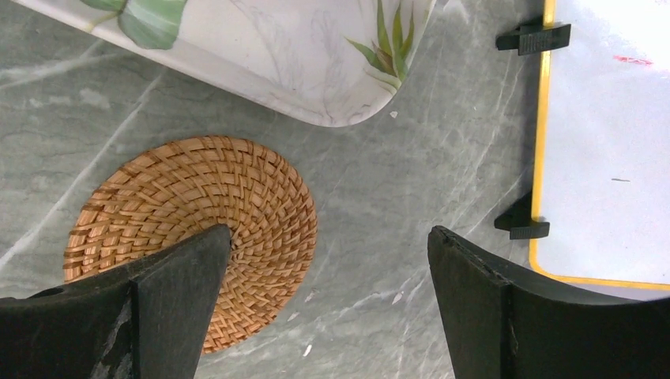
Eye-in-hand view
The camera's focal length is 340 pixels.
the woven coaster located at (198,205) depth: 14.6 centimetres.
range to the tray located at (300,72): 15.4 centimetres.
camera range to pixel (95,43): 11.4 centimetres.
